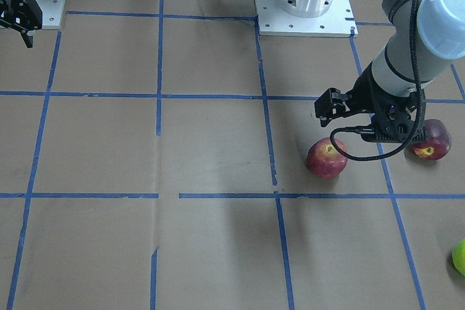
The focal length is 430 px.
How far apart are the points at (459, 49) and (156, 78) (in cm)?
64.0
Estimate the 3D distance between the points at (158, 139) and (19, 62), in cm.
38.1
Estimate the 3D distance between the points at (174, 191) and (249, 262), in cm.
19.6
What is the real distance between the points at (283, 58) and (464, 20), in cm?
59.6
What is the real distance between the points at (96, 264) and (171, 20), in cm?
61.6
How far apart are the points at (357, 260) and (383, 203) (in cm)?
13.8
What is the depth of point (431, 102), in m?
0.994
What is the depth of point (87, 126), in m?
0.930
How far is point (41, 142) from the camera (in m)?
0.898
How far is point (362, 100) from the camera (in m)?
0.631
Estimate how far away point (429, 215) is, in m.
0.861
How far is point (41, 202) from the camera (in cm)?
83.3
